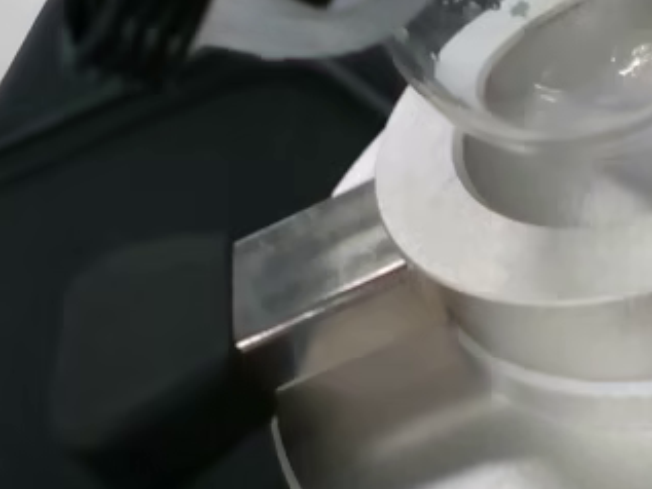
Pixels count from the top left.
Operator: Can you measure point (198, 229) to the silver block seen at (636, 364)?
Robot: Around 263 mm.
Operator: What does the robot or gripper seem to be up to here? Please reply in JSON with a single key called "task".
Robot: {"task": "holding or moving a clear container over the round opening of a metal object, perhaps to pour something in"}
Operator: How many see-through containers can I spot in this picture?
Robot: One.
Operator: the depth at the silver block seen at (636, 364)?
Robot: Around 162 mm.
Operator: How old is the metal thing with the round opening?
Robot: Can't tell from the photo.
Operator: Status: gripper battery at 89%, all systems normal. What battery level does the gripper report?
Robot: 89%
